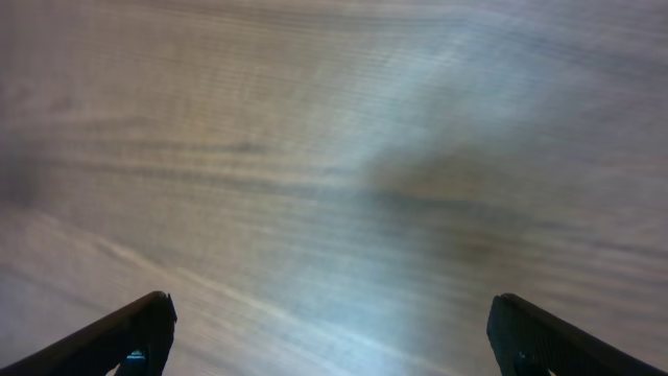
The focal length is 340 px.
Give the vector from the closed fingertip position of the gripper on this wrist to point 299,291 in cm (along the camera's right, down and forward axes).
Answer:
(-2.4, 4.5, 16.1)

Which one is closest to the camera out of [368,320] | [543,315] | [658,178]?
[543,315]

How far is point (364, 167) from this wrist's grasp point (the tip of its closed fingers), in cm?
13.8

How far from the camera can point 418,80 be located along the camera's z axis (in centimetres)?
20.3

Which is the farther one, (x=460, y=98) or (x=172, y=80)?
(x=172, y=80)

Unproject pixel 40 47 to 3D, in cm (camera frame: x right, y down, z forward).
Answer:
(-25.2, -12.1, 29.1)

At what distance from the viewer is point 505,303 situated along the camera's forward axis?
8.7 centimetres

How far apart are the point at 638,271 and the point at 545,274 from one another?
45 mm

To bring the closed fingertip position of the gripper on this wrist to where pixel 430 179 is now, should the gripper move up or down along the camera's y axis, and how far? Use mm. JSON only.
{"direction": "up", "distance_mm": 39}

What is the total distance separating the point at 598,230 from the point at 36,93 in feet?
1.461

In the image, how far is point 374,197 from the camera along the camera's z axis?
225 millimetres

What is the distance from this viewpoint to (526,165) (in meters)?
0.193

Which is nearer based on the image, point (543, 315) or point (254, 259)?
point (543, 315)

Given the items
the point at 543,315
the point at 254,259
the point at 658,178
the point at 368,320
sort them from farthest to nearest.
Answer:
the point at 254,259 > the point at 368,320 > the point at 658,178 > the point at 543,315

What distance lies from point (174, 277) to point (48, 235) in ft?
0.507

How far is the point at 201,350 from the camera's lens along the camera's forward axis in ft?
0.981

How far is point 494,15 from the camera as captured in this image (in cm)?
18.4

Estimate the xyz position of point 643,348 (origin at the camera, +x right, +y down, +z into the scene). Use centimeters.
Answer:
(17.8, 9.2, 19.2)

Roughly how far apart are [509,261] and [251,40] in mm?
221

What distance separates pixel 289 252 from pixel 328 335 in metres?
0.070

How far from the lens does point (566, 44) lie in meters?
0.177

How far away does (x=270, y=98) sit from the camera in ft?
0.768

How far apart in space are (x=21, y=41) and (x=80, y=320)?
0.884ft

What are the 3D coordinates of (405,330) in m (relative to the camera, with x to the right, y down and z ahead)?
(0.052, 0.100, 0.235)

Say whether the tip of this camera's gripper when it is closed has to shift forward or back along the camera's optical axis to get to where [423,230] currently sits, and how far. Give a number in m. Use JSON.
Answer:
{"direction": "forward", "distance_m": 0.124}

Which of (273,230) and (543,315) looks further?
(273,230)

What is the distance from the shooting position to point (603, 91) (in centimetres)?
17.5
